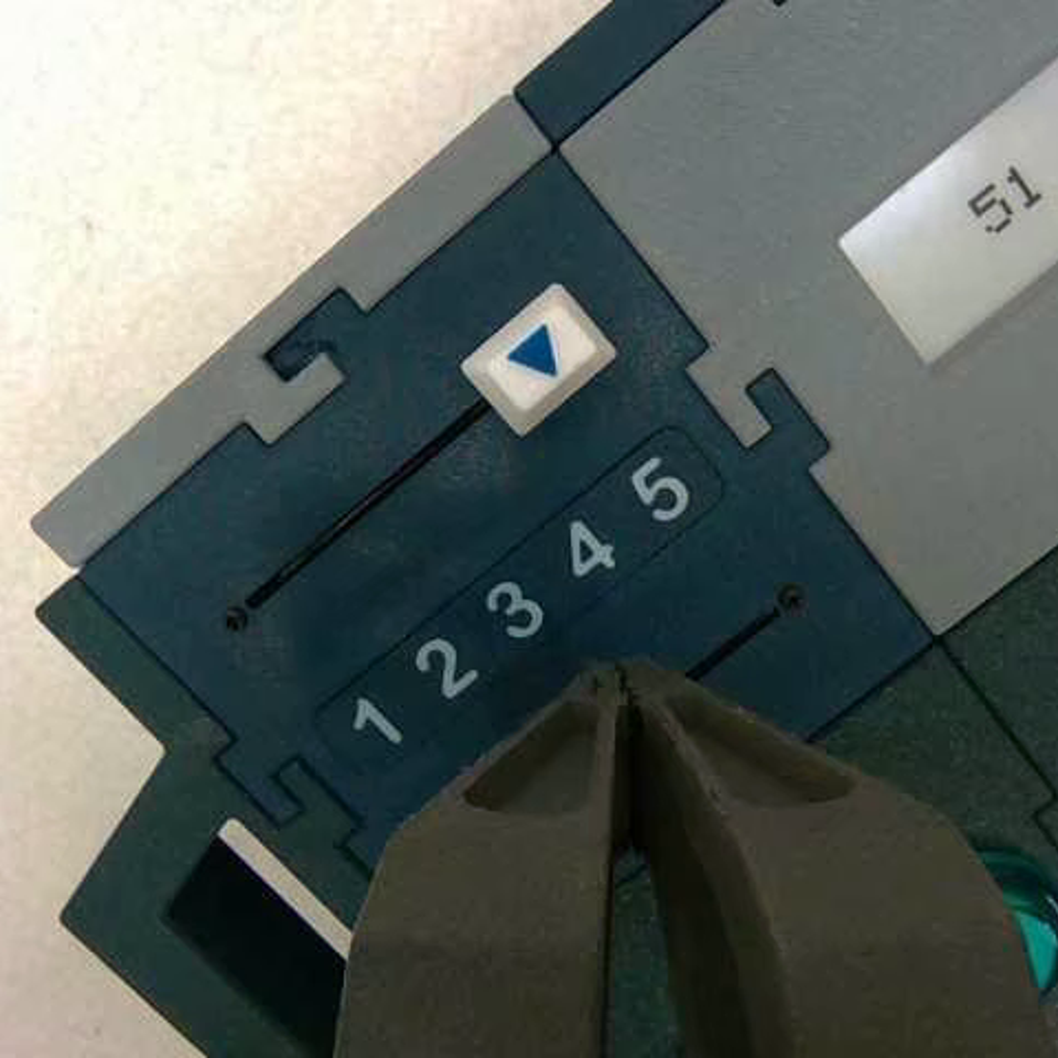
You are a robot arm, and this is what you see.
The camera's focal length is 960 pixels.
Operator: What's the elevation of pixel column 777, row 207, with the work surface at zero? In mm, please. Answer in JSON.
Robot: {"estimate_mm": 86}
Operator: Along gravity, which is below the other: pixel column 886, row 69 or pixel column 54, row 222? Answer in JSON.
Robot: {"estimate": "pixel column 54, row 222"}
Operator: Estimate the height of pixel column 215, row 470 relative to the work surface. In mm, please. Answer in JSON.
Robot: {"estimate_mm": 88}
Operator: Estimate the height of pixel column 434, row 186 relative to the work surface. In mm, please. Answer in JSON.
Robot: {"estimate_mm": 87}
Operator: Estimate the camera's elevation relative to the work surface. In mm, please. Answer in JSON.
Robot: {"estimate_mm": 235}
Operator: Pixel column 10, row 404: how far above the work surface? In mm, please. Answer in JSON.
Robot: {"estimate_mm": 0}
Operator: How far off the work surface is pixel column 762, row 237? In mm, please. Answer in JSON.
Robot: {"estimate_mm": 86}
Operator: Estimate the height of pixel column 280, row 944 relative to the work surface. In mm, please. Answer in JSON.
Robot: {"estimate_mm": 77}
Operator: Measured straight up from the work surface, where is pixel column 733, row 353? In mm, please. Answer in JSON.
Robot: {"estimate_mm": 87}
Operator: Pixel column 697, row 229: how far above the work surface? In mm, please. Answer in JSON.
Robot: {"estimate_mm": 87}
